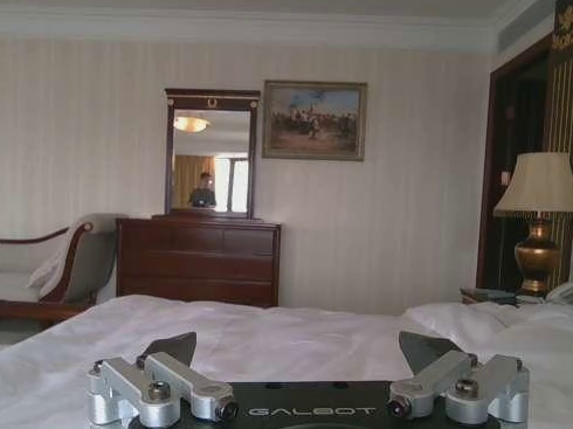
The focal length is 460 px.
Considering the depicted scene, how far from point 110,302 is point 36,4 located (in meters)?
3.081

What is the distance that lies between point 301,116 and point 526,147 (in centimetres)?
170.2

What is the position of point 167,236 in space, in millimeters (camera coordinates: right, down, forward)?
(-833, 158, 3208)

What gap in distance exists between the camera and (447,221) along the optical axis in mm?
3691

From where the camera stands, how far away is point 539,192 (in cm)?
228.9

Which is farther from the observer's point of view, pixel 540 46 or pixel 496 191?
pixel 496 191

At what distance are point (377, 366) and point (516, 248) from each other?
5.553ft

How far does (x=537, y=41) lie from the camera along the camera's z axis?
9.765 ft

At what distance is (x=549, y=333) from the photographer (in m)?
0.893

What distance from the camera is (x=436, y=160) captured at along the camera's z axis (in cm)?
368.9

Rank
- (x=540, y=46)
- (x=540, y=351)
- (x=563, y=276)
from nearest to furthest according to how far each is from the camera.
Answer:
(x=540, y=351)
(x=563, y=276)
(x=540, y=46)

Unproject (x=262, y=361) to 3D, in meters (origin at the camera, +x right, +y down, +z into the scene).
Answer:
(-0.057, 0.351, 1.080)

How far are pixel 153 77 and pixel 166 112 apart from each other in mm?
296

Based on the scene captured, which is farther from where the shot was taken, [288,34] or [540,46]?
[288,34]

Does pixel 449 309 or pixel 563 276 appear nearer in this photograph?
pixel 449 309

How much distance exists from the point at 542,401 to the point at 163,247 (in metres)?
2.876

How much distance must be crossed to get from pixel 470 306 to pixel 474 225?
2.230m

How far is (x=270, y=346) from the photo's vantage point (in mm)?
1193

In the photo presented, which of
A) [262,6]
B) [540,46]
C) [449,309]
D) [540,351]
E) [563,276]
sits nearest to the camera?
[540,351]

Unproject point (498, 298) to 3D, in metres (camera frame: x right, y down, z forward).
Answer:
(1.029, 0.411, 2.242)

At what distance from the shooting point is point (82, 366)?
3.238 feet

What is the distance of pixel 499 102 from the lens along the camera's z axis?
3.519 meters

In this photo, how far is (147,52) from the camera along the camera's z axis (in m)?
3.681
